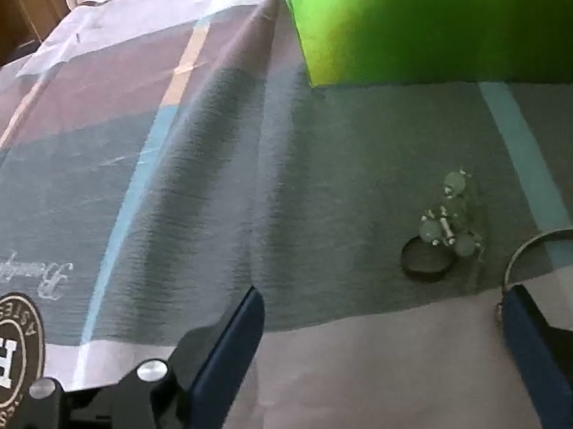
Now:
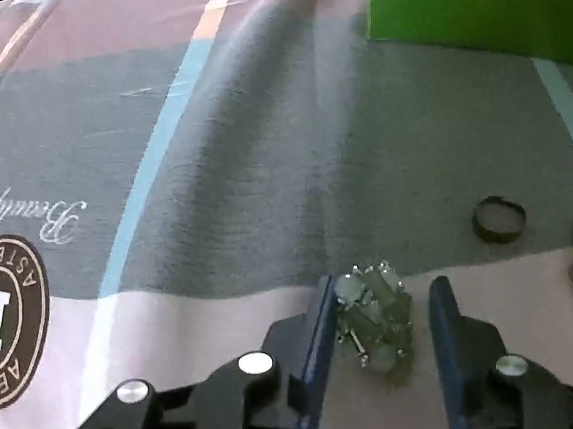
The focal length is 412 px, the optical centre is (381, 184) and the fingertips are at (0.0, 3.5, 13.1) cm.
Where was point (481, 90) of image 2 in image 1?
[420, 126]
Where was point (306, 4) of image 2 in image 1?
[259, 60]
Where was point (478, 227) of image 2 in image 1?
[403, 268]
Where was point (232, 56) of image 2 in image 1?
[184, 124]
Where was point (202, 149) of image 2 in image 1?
[153, 215]
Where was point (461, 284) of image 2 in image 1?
[373, 330]
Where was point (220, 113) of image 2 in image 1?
[169, 180]
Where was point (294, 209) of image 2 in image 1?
[229, 264]
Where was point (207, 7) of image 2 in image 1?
[176, 71]
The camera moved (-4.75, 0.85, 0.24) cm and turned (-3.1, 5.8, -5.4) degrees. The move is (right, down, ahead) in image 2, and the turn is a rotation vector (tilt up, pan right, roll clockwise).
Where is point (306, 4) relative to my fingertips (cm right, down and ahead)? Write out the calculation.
Match in image 1: (259, 60)
Lens distortion: large, but it has little effect on this depth
With the camera's turn undone = (259, 60) rotated by (3.1, -5.8, 5.4) degrees = (223, 17)
Parallax in x = 223 - 306 = -83 px
Pixels from centre = 223 - 381 = -158 px
Depth = (focal length * move right - pixels from centre * move ahead) / parallax = (412 * (-4.75) - (-158) * 0.24) / (-83) = (-1957 - (-37.92)) / (-83) = -1919.08 / (-83) = 23.1 cm
Right of the camera ≈ -4.5 cm
Down from the camera ≈ -11.0 cm
Offset = (right, down, depth) - fingertips = (-4.5, -11.0, 23.1) - (0.0, 3.5, 13.1) = (-4.5, -14.5, 10.0) cm
Between the fingers? no
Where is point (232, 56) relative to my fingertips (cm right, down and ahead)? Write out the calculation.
Match in image 1: (184, 124)
Lens distortion: too large to triangulate
Depth by eye ≈ 18.2 cm
Right of the camera ≈ -7.1 cm
Down from the camera ≈ -6.1 cm
Offset = (right, down, depth) - fingertips = (-7.1, -6.1, 18.2) - (0.0, 3.5, 13.1) = (-7.1, -9.6, 5.1) cm
Between the fingers? no
